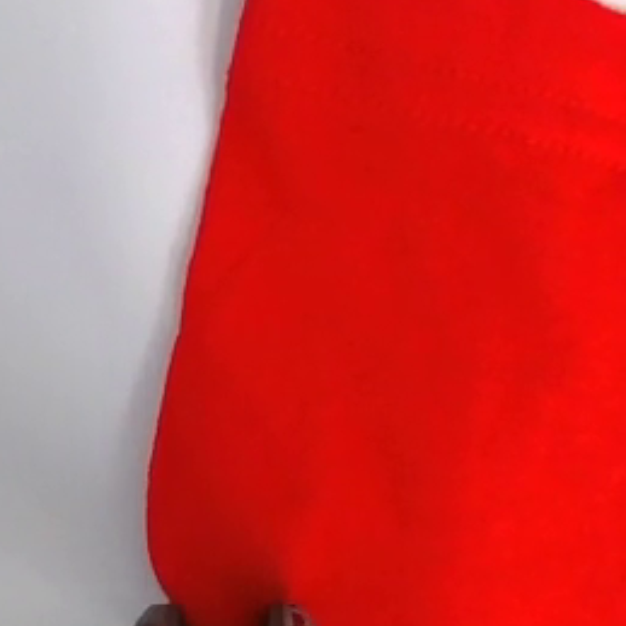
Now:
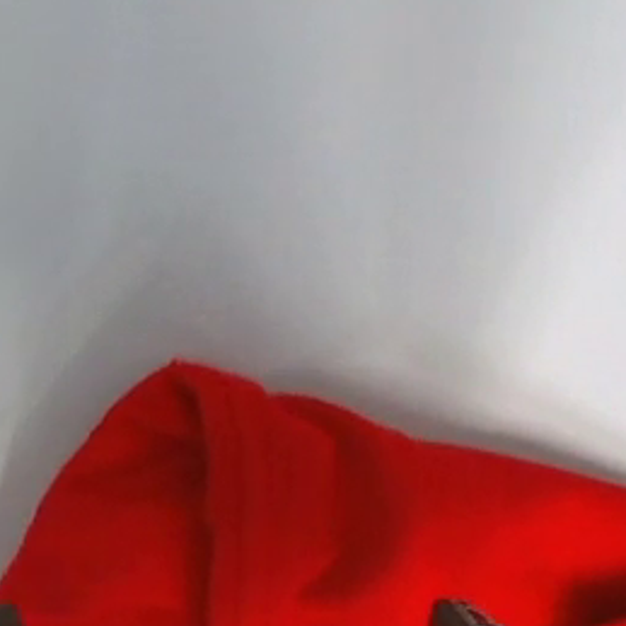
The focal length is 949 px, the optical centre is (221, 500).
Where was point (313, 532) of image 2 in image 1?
out of view
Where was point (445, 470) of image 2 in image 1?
out of view
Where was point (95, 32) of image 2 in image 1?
out of view
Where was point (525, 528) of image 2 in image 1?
out of view
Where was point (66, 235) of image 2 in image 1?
out of view
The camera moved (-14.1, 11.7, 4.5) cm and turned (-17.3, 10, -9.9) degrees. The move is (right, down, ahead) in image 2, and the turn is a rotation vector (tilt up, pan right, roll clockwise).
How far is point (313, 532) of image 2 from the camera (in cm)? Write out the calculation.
Match in image 1: out of view, so can't triangulate
Estimated depth: about 17.3 cm
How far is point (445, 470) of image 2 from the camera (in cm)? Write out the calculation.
Match in image 1: out of view, so can't triangulate
Estimated depth: about 17.4 cm
